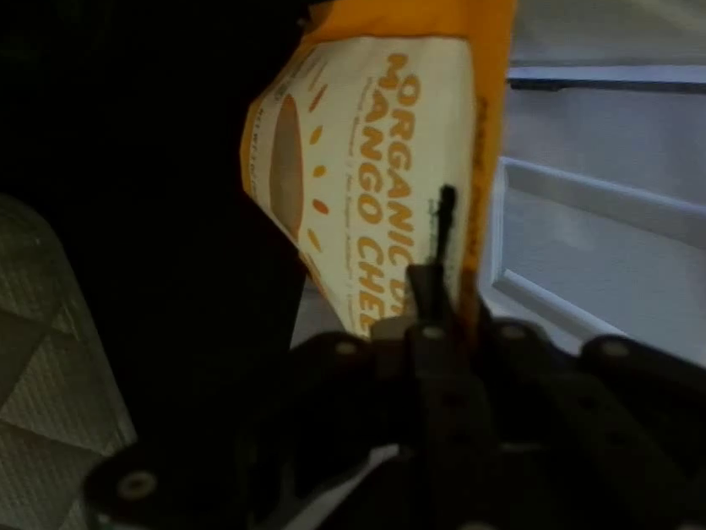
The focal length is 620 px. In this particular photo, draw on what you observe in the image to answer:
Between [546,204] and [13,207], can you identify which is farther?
[546,204]

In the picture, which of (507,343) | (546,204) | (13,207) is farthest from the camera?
(546,204)

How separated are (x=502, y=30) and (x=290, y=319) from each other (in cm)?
24.4

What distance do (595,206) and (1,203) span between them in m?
0.70

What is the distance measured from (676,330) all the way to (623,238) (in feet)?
0.40

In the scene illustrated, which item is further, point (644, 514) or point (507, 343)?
point (507, 343)

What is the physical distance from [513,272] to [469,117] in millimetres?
885

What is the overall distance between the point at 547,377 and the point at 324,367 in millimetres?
40

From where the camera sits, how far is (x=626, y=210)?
74.9 cm

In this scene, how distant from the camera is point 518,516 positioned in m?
0.08

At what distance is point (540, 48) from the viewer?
0.65 metres

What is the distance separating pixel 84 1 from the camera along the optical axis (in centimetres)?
25.7

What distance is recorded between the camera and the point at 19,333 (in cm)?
29.3

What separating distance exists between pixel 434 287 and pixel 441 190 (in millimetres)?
25

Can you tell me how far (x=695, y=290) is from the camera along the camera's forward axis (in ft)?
2.21

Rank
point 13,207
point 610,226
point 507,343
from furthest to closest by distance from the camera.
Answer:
point 610,226, point 13,207, point 507,343

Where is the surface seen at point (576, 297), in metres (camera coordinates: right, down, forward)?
(0.304, 0.045, 0.862)

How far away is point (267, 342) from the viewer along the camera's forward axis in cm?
35.1

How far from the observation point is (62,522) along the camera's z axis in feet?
0.26

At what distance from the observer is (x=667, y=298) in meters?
0.71

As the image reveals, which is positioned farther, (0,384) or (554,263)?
(554,263)

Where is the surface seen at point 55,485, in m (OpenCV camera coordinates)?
(-0.155, 0.115, 0.318)

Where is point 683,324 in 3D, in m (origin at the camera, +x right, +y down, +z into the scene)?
(0.360, 0.064, 0.695)
